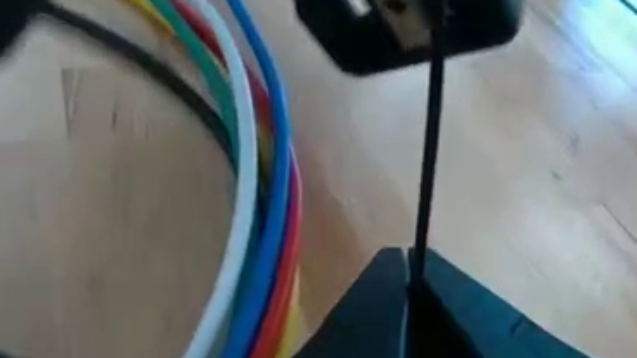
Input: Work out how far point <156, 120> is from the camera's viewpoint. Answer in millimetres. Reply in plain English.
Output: From where the picture was taken, point <156, 120> is about 164mm away.
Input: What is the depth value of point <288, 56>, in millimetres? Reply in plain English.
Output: Measured from the camera, point <288, 56> is 208mm away.
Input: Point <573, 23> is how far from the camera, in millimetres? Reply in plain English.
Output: Point <573, 23> sits 325mm from the camera.
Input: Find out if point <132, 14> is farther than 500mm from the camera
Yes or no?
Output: no
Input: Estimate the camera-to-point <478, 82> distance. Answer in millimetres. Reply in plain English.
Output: The depth of point <478, 82> is 238mm.
